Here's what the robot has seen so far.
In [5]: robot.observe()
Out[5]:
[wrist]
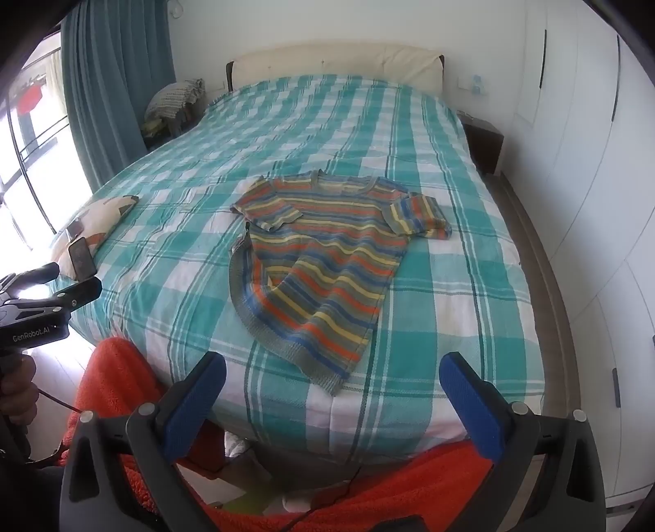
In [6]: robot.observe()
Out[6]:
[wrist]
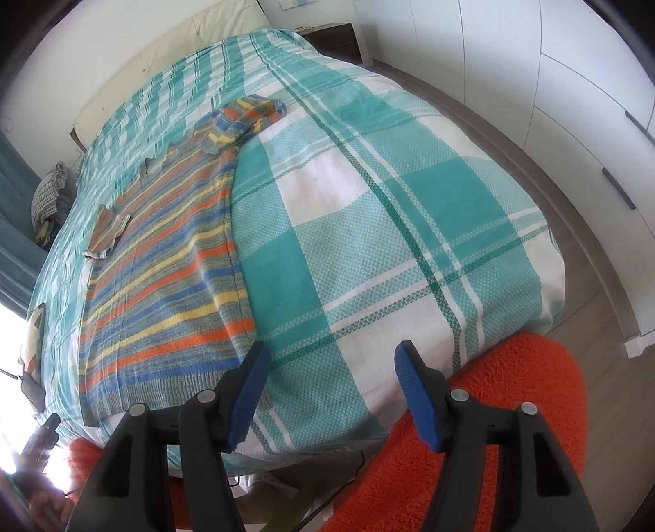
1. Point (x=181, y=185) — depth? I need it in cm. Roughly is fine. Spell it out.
Thirty-two centimetres
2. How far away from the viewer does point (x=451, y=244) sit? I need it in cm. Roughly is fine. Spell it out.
Seventeen centimetres
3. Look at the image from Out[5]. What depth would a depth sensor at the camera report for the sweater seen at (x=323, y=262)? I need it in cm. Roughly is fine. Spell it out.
Forty-three centimetres
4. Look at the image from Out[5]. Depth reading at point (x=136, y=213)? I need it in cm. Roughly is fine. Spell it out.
Sixty-six centimetres
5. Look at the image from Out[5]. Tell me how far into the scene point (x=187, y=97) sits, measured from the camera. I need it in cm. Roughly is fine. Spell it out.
One hundred fifty-nine centimetres
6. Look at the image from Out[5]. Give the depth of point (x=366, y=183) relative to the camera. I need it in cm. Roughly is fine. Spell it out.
Sixty-two centimetres
